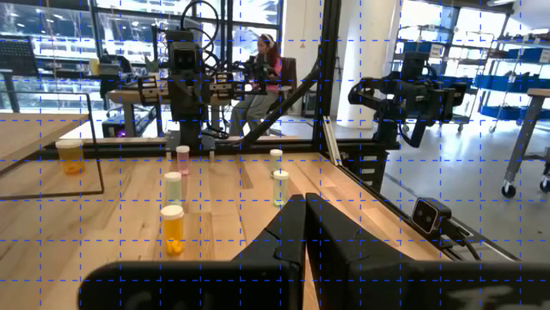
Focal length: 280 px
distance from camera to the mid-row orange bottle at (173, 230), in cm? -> 35.3 cm
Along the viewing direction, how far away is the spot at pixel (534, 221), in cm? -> 224.0 cm
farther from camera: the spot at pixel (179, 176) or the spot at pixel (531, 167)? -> the spot at pixel (531, 167)
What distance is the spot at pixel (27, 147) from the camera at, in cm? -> 29.6 cm
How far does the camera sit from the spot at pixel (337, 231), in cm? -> 7.3 cm
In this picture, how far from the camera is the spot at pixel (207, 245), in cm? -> 38.6 cm
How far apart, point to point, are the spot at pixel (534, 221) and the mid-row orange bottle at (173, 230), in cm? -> 294.8 cm
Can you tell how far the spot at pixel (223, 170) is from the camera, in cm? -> 64.9 cm
